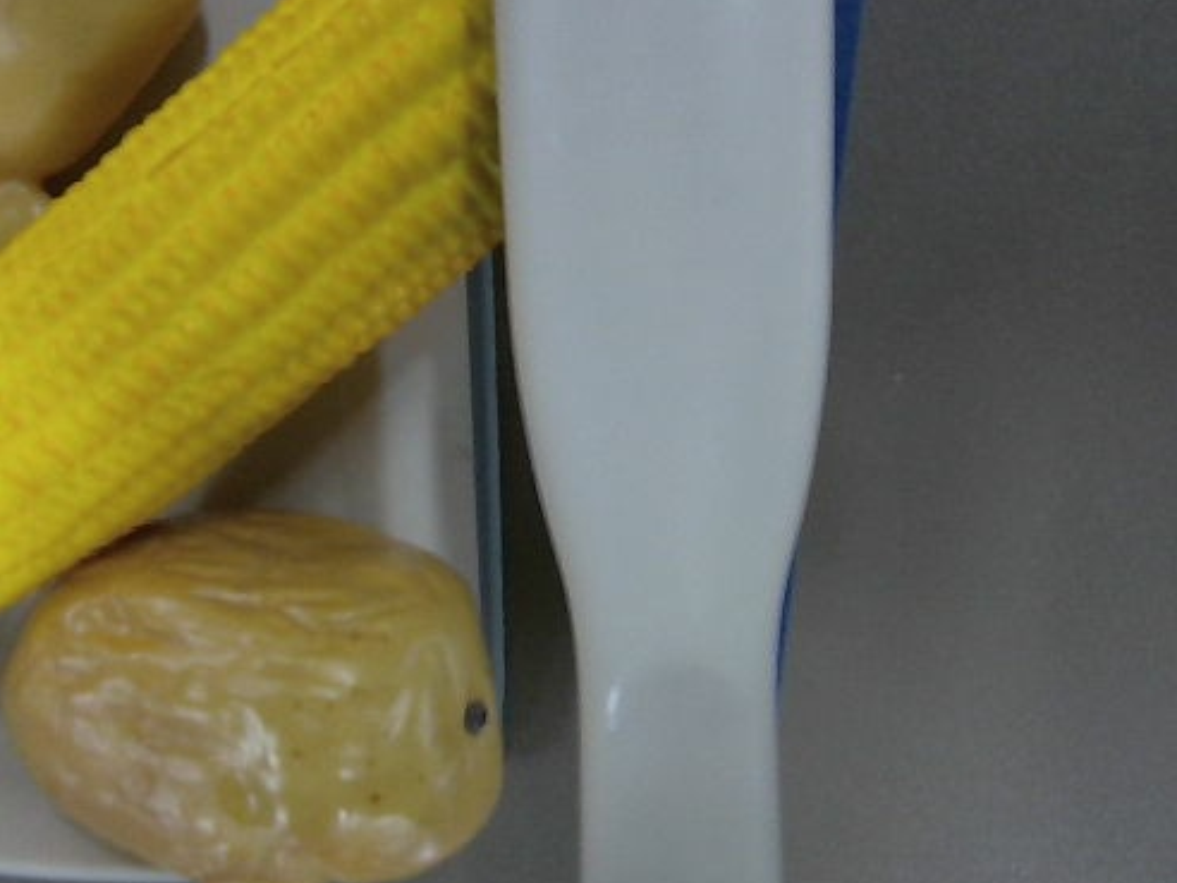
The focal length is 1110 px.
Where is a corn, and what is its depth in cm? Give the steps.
Pixel: (166, 379)
Edges: (60, 196), (264, 432)
Size in pixels = √((264 - 60)² + (432 - 196)²) = 312 px
True size ≈ 4.9 cm
Depth = focal length · true size / size in pixels = 1110 · 4.9 / 312 = 17.4 cm
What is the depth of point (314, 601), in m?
0.17
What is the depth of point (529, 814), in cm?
22.3
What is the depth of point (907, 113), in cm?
19.0
